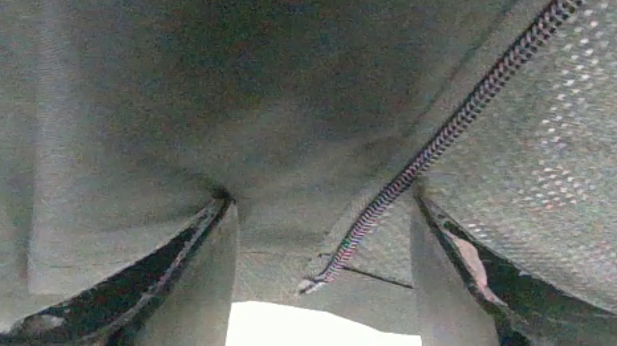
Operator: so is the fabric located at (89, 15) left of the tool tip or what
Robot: Yes.
